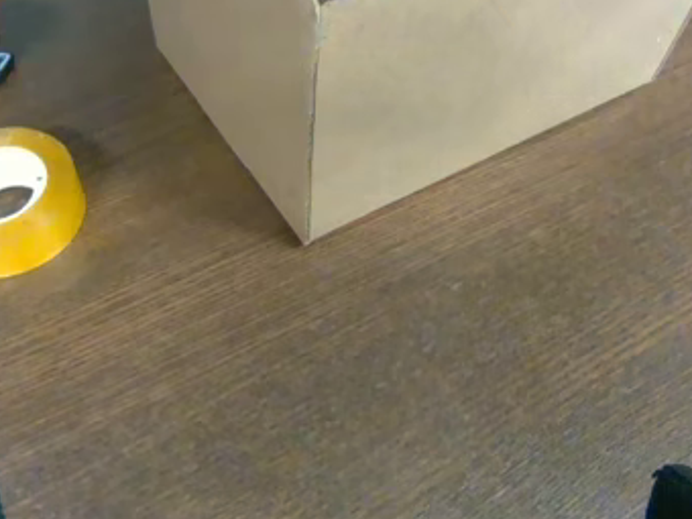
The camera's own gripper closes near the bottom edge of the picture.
Q: From the fingertips, how far forward (along the gripper axis) is the tape roll?
A) 17 cm
B) 10 cm
A: A
Q: Exercise: find the lateral displacement from the fingertips to the tape roll.
A) left: 12 cm
B) right: 12 cm
A: A
